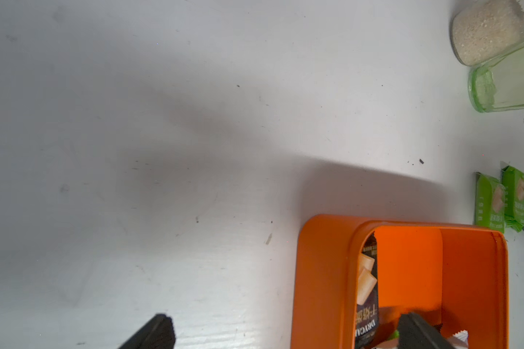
After going 0.1 metres forward, am I still short of the green packet located at (513, 179)? True or false?
true

Does the end effector have to travel left to line up with the green packet located at (513, 179)? True or false?
false

